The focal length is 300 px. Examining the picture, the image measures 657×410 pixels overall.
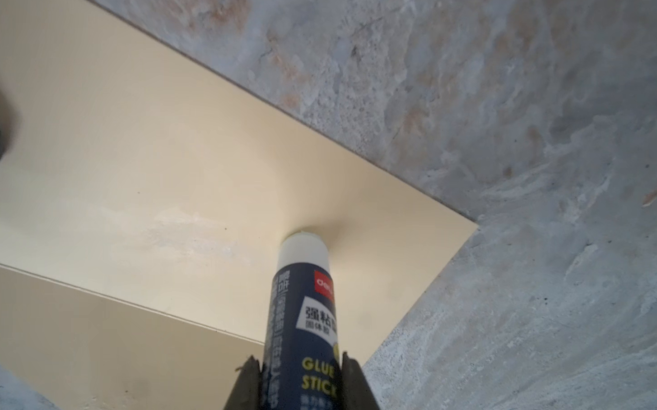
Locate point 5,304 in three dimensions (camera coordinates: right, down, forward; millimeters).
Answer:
(-149, 42, 126)

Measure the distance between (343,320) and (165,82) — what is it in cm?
13.8

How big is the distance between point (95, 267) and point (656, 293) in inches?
12.67

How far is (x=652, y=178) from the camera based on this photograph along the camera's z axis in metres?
0.167

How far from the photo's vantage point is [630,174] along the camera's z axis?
163mm

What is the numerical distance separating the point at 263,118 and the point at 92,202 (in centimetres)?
7.6

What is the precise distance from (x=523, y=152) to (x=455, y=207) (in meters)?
0.037

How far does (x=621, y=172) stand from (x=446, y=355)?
0.431ft

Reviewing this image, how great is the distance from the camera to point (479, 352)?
206 millimetres

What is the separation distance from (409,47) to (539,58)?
54mm

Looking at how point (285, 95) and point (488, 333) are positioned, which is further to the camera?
point (488, 333)

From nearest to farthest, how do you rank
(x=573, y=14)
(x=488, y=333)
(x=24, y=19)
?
(x=24, y=19) → (x=573, y=14) → (x=488, y=333)

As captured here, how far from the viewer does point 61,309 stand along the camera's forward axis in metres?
0.133

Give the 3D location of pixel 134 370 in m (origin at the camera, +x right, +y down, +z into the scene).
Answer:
(-0.107, 0.085, 0.158)

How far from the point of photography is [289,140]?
12.1 centimetres

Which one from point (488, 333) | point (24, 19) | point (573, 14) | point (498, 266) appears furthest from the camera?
point (488, 333)

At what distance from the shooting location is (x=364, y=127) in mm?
126

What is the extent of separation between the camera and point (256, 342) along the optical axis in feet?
0.545

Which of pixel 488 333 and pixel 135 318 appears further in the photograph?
pixel 488 333

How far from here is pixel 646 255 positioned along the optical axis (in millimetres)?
192

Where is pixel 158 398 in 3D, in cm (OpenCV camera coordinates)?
(-10.1, 10.7, 17.0)

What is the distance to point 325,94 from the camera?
117 millimetres
